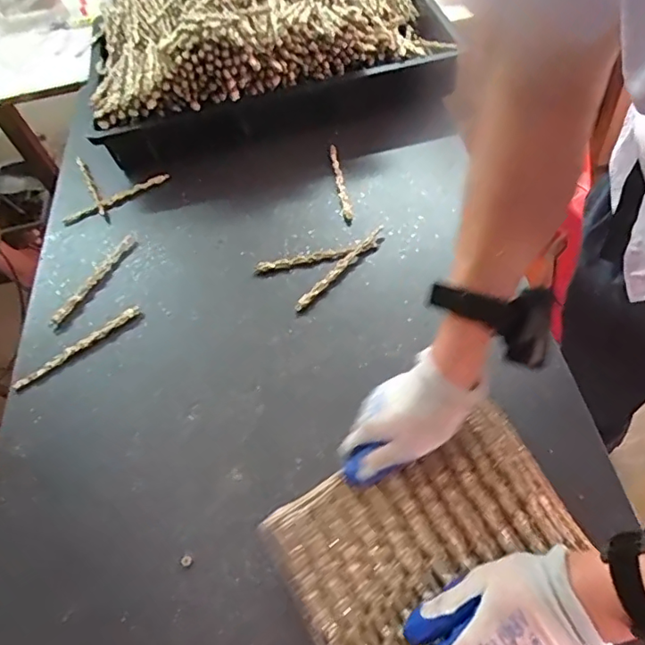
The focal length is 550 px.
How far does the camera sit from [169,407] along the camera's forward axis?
0.613 m

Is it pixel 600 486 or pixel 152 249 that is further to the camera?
pixel 152 249

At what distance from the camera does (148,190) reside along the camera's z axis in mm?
821

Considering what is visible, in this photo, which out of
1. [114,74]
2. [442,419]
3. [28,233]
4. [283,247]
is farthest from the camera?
[28,233]

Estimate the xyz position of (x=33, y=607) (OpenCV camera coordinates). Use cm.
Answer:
(-24.1, 23.9, 49.2)

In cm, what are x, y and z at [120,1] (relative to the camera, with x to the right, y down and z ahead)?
(-33.6, -54.0, 94.6)

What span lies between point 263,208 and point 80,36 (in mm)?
700

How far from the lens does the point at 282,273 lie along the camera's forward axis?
0.696 m

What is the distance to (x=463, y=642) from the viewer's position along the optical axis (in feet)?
1.234

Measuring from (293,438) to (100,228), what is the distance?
43.1 cm

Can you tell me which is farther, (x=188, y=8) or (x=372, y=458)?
(x=188, y=8)

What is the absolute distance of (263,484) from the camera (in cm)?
54.3

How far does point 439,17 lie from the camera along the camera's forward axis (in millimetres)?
883

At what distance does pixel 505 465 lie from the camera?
0.479 meters

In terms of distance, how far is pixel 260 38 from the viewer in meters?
0.752

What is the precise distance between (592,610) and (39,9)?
1.388 metres

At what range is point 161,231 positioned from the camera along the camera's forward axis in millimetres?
767

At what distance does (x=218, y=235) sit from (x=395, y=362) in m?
0.316

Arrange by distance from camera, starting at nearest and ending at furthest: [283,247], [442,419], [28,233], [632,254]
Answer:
[442,419], [632,254], [283,247], [28,233]

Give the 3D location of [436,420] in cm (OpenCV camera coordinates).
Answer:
(9.4, 8.0, 44.6)

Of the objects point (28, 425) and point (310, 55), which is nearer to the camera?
point (28, 425)

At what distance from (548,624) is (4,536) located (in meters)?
0.471

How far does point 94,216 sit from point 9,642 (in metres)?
0.523
